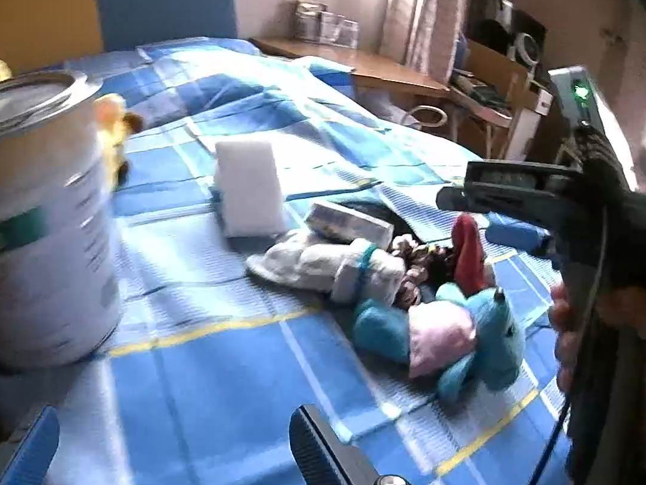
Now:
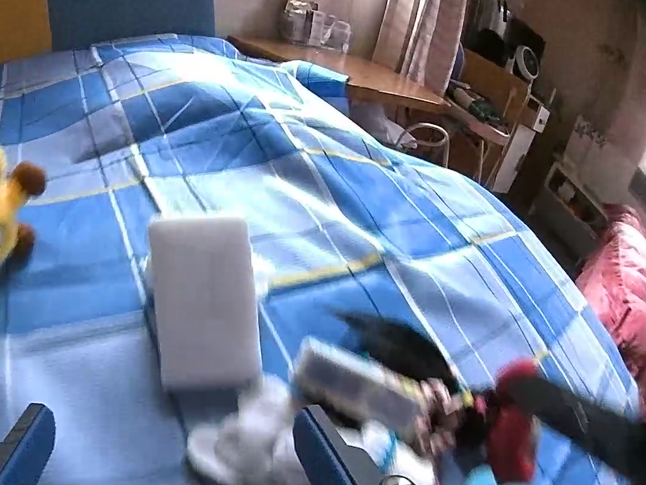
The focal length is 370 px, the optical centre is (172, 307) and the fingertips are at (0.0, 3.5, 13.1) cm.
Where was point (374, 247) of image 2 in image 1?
[366, 177]
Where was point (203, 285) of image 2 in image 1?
[249, 176]
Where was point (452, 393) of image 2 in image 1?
[420, 244]
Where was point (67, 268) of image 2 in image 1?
[155, 183]
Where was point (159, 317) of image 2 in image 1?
[223, 199]
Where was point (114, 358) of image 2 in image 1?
[195, 225]
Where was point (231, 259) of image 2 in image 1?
[265, 162]
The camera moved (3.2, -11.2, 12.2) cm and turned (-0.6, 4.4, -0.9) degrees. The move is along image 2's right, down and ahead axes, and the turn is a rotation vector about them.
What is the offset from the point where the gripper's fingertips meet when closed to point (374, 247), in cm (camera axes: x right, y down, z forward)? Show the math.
Match in image 1: (366, 177)
Lens distortion: too large to triangulate
Depth by eye ≈ 29.3 cm
Right of the camera ≈ 18.1 cm
Down from the camera ≈ -5.4 cm
From the fingertips = (right, down, depth) - fingertips = (18.1, -5.4, 29.3) - (0.0, 3.5, 13.1) = (18.1, -8.9, 16.2) cm
Between the fingers? no
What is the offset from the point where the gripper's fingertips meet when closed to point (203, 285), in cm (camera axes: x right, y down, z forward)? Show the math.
Match in image 1: (249, 176)
Lens distortion: too large to triangulate
Depth by eye ≈ 20.3 cm
Right of the camera = (x - centre x) × depth / focal length = (203 - 172) × 20.3 / 370 = 1.7 cm
Down from the camera = (y - centre y) × depth / focal length = (285 - 307) × 20.3 / 370 = -1.2 cm
From the fingertips = (right, down, depth) - fingertips = (1.7, -1.2, 20.3) - (0.0, 3.5, 13.1) = (1.7, -4.7, 7.2) cm
Between the fingers? no
